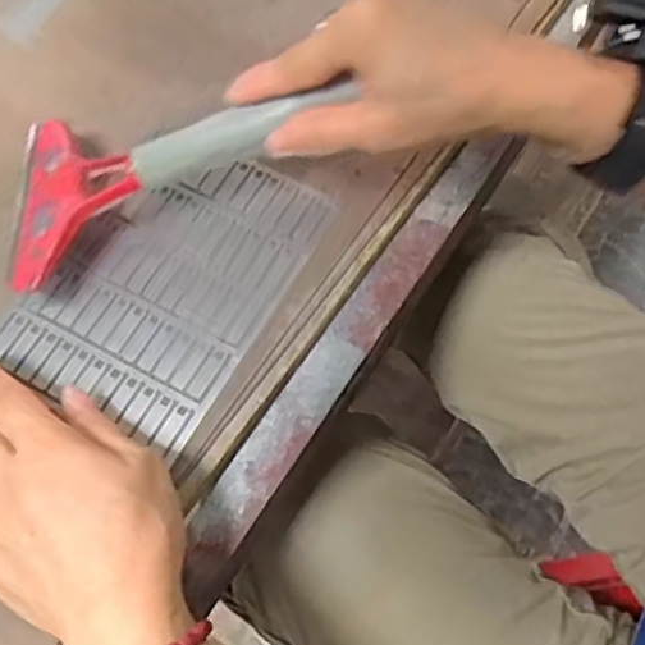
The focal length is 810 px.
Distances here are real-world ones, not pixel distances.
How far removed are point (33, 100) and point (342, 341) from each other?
0.766 feet

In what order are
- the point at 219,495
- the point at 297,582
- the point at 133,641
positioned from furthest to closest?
the point at 297,582
the point at 219,495
the point at 133,641

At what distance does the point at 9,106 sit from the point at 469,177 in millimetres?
267

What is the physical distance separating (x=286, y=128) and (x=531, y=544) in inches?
34.12

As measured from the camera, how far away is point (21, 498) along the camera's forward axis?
0.349 metres

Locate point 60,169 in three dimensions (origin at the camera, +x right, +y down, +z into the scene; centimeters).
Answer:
(-13.0, -7.7, 42.9)

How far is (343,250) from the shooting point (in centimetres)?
42.7

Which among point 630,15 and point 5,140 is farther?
point 5,140

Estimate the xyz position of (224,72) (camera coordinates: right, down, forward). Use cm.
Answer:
(-5.4, -14.4, 47.7)

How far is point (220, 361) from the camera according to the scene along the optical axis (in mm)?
410

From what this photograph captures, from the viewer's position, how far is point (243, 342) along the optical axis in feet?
1.350

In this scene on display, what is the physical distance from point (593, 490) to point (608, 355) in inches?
3.72

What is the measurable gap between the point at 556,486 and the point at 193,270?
0.927 feet

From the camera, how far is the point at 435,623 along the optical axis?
42.7cm

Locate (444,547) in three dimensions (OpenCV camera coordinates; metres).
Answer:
(0.070, 0.127, 0.447)

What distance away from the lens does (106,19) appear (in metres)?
0.505

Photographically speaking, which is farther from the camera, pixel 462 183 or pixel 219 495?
pixel 462 183

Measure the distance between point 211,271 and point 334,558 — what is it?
166 mm

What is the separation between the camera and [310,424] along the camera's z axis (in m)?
0.405

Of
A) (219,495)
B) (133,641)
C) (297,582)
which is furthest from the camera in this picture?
(297,582)

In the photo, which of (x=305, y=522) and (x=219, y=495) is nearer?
(x=219, y=495)

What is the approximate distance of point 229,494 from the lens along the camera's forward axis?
394mm

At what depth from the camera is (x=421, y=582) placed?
434mm
